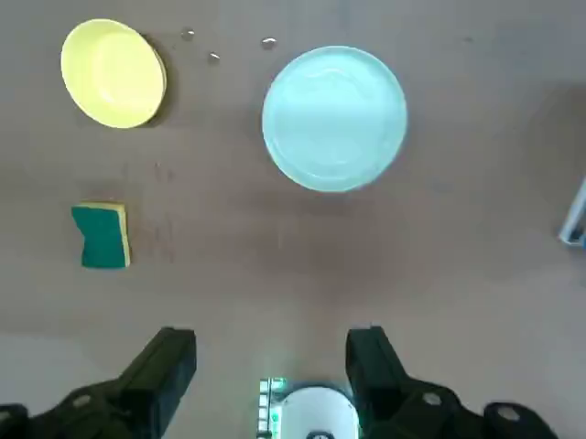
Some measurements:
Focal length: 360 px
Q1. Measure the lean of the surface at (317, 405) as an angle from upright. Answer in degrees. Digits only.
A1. 67

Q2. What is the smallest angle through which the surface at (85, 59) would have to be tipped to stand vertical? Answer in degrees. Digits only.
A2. 19

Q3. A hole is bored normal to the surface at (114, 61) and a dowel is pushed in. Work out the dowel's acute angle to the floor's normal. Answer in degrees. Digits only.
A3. 2

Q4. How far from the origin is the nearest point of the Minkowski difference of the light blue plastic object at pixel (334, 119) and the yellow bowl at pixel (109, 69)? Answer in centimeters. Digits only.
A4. 11.8

